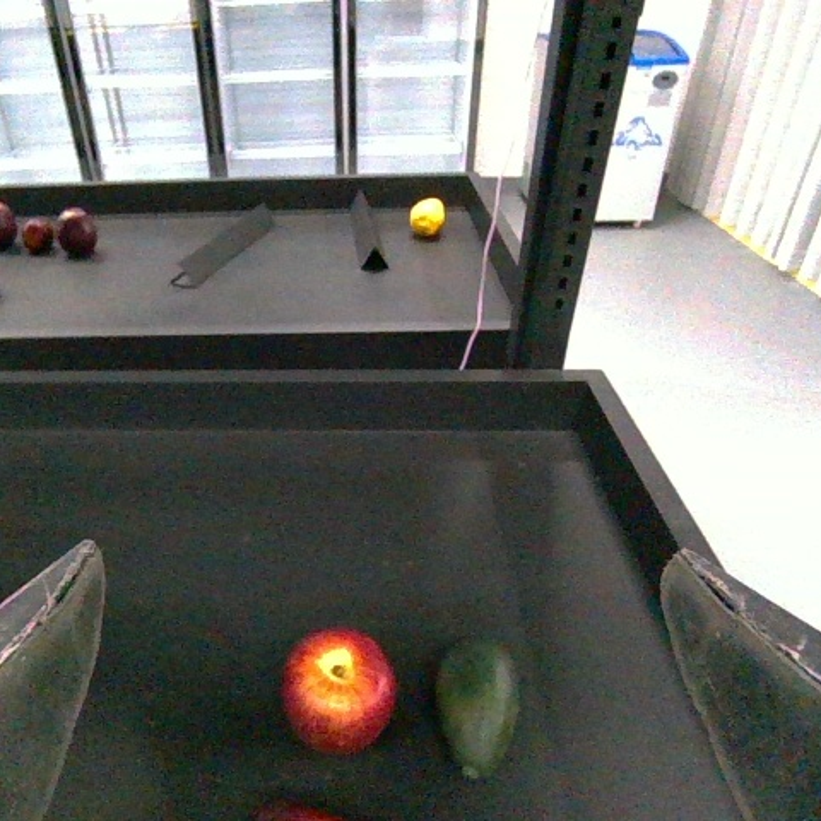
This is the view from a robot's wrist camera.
> If the apple and the avocado swapped places, which one would move leftward in the picture, the avocado or the apple?
[A] the avocado
[B] the apple
A
> Is the x-value of the apple larger than that of the avocado in the image?
[A] no
[B] yes
A
